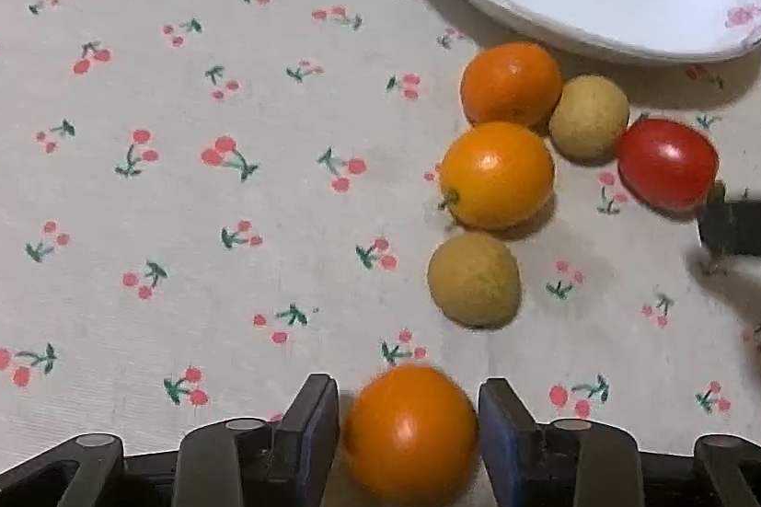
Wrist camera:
**Please report the distance between the lens and the cherry-print cloth @ column 109, row 168. Give it in inches. Just the number.**
8.1

**In the actual world, the cherry-print cloth @ column 109, row 168 is how far from the orange fruit @ column 411, row 426 in inches? Just the number.**
5.2

**For my lab report, what is the width of the orange fruit @ column 411, row 426 in inches? Just the number.**
1.2

